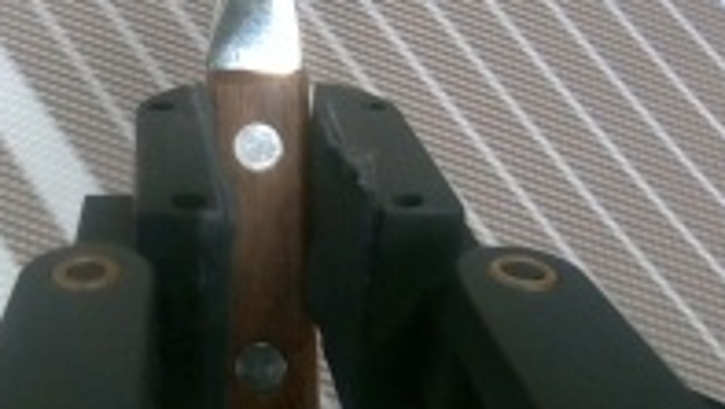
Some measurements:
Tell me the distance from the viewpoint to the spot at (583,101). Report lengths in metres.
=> approx. 0.198 m
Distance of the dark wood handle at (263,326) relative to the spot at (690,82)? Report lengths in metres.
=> approx. 0.145 m
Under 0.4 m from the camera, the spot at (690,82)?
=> yes
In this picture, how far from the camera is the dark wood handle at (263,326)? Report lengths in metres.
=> approx. 0.099 m
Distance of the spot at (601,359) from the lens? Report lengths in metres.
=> approx. 0.073 m
